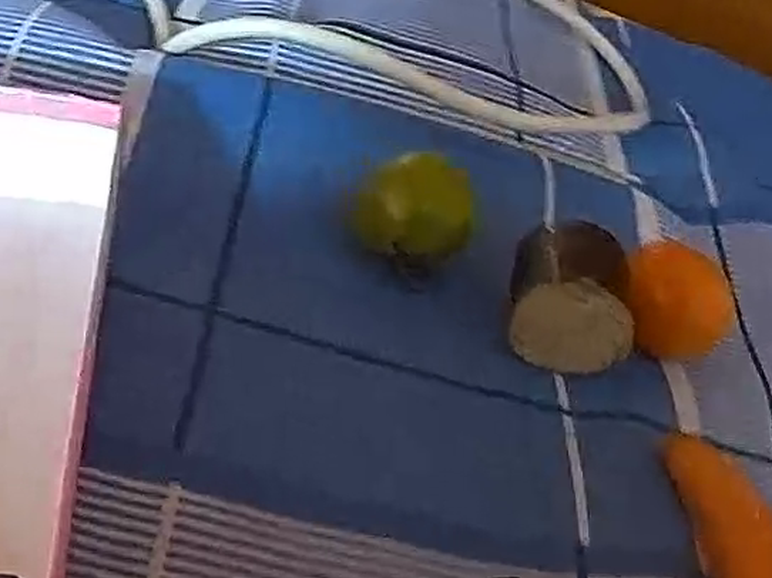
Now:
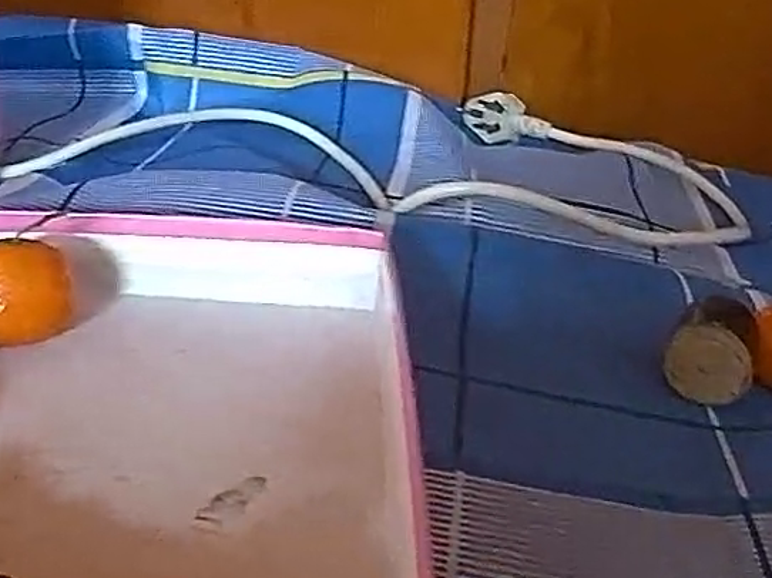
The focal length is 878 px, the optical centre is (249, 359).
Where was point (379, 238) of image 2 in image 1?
[115, 110]
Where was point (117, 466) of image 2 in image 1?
out of view
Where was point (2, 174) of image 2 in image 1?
out of view
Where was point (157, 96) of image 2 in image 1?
out of view
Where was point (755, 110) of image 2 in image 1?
out of view
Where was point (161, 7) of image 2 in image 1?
out of view
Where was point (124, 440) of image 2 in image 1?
out of view
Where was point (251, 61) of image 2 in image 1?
out of view
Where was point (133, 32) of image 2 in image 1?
out of view
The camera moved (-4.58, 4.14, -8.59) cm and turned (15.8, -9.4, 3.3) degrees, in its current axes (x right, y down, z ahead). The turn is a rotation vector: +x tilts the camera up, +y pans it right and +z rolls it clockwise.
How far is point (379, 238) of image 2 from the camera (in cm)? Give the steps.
In image 1: (115, 110)
Lens distortion: too large to triangulate
Estimated depth ≈ 29.9 cm
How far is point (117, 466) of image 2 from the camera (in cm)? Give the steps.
In image 1: out of view, so can't triangulate
Estimated depth ≈ 24.2 cm
